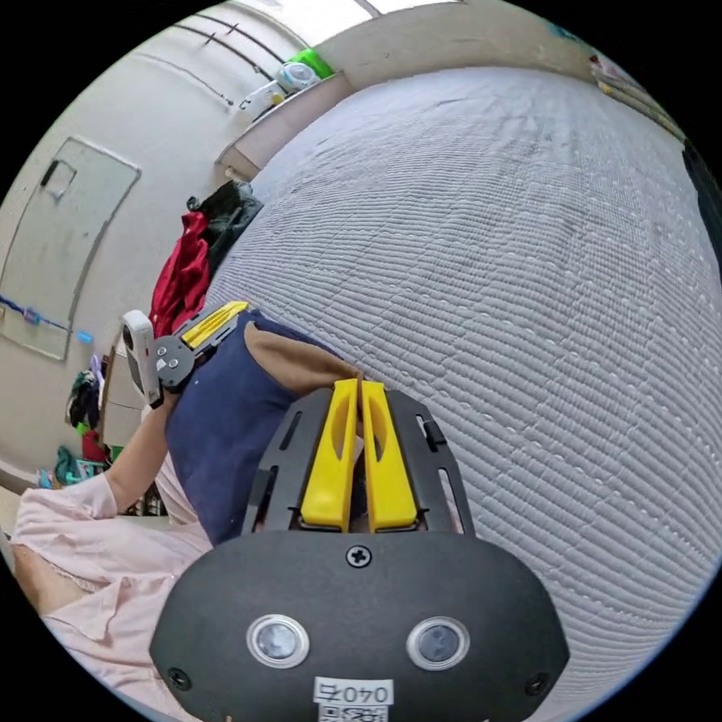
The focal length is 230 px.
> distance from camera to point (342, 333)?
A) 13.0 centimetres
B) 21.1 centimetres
B
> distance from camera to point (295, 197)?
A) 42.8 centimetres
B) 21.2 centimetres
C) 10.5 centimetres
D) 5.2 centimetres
A
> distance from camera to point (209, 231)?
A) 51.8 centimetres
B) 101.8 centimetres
A
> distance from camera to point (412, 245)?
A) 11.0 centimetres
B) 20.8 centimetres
B
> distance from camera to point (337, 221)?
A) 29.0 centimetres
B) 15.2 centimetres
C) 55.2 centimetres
A
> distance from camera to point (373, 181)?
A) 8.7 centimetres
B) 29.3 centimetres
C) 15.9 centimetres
B
